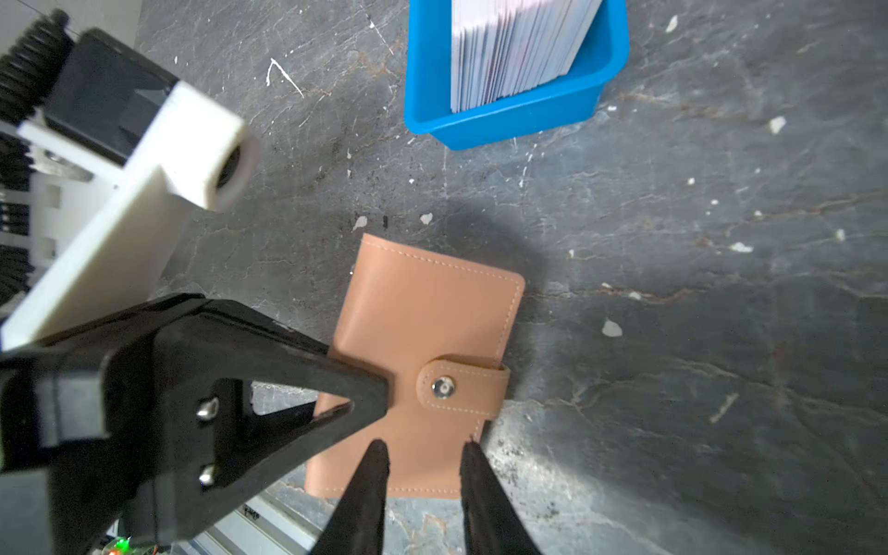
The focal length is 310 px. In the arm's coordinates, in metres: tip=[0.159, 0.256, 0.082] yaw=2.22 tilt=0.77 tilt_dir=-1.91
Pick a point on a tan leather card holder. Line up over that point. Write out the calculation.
Tan leather card holder: at (430, 307)
Spot straight below the gripper: (480, 418)
Gap right in the image ≈ -0.013 m
Gap up in the image ≈ 0.044 m
Image right, in the arm's axes = (cos(yaw), sin(yaw)) = (cos(2.22), sin(2.22)) = (-0.605, 0.797)
Image up, in the arm's axes = (-sin(yaw), cos(yaw)) = (-0.797, -0.605)
Move = gap right * image right + gap up * image up = -0.013 * (-0.605, 0.797) + 0.044 * (-0.797, -0.605) = (-0.027, -0.037) m
New position = tip + move = (0.159, 0.256) + (-0.027, -0.037) = (0.132, 0.219) m
Distance to move = sqrt((-0.027)^2 + (-0.037)^2) = 0.046 m
Lined up before the move (within 0.02 m)? 0.046 >= 0.02, so no
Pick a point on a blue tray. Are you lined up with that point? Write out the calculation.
Blue tray: at (510, 110)
Spot straight below the gripper: (480, 418)
Gap right in the image ≈ 0.019 m
Gap up in the image ≈ 0.127 m
Image right, in the arm's axes = (cos(yaw), sin(yaw)) = (cos(2.22), sin(2.22)) = (-0.605, 0.797)
Image up, in the arm's axes = (-sin(yaw), cos(yaw)) = (-0.797, -0.605)
Move = gap right * image right + gap up * image up = 0.019 * (-0.605, 0.797) + 0.127 * (-0.797, -0.605) = (-0.113, -0.062) m
New position = tip + move = (0.159, 0.256) + (-0.113, -0.062) = (0.046, 0.194) m
Distance to move = sqrt((-0.113)^2 + (-0.062)^2) = 0.129 m
Lined up (within 0.02 m)? 0.129 >= 0.02, so no
